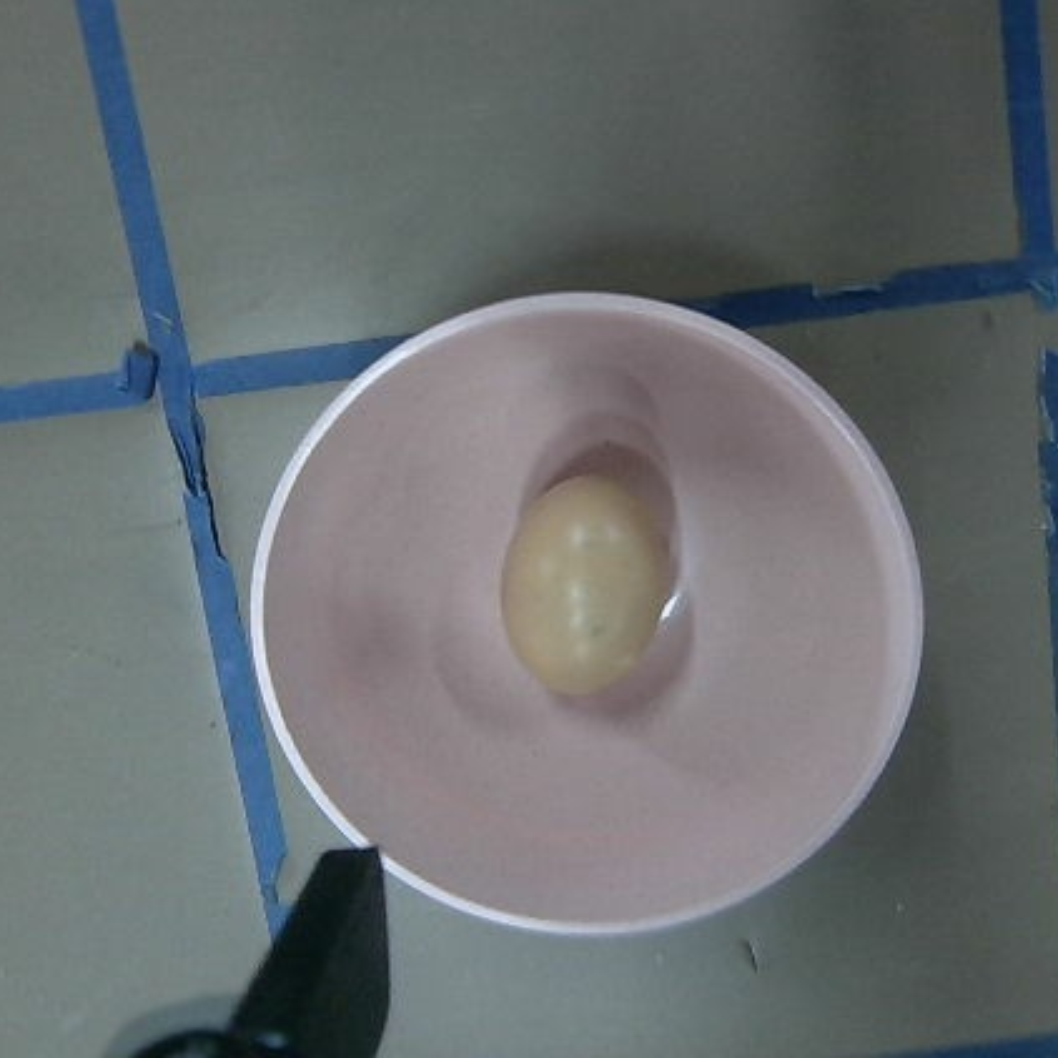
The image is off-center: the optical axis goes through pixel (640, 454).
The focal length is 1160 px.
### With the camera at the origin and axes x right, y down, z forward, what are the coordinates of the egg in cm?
-1.3, 3.0, 29.1

